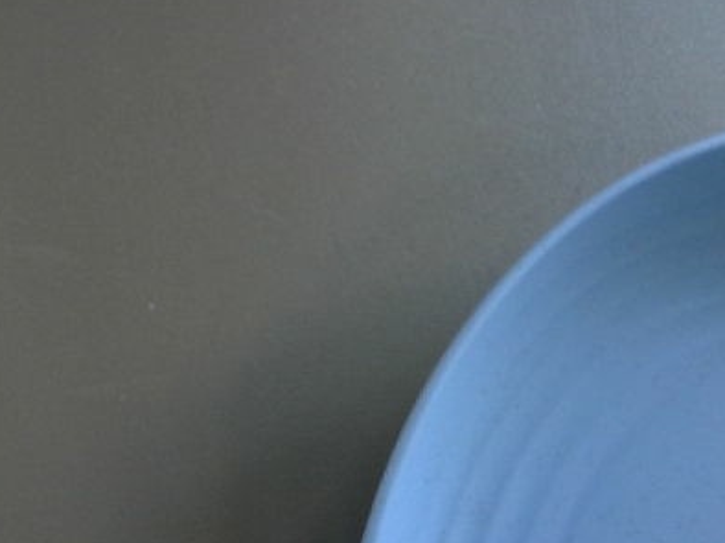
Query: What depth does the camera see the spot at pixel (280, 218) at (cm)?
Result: ~17.6 cm.
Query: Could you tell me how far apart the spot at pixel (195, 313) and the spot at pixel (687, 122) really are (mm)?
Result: ~122 mm.
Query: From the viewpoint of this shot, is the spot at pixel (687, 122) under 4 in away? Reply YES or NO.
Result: NO.
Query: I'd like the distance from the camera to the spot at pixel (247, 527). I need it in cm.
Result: ~16.2 cm.
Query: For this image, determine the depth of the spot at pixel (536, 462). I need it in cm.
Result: ~16.9 cm.
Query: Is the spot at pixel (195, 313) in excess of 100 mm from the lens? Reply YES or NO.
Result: YES.
